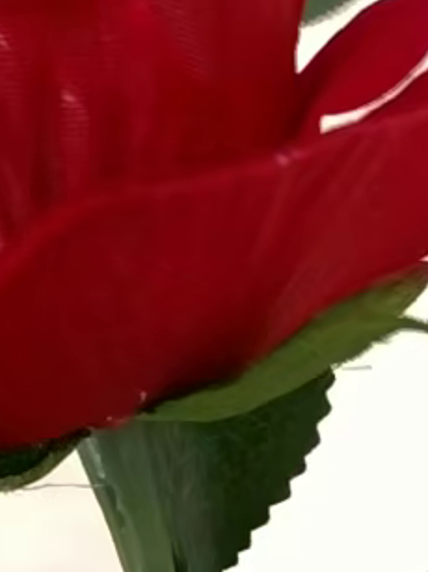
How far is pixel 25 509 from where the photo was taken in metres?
0.32

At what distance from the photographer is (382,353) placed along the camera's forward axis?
0.837ft

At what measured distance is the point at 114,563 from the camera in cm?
30.4

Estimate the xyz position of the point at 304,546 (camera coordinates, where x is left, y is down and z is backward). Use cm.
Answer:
(-3.2, 9.4, -26.8)

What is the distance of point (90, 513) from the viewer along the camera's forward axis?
1.014 ft

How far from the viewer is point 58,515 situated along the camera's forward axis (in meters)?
0.32

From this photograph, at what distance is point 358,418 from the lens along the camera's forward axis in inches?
10.20

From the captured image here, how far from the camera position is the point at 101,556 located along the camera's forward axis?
1.005 ft

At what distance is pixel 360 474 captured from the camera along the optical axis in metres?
0.26

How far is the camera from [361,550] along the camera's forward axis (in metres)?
0.26
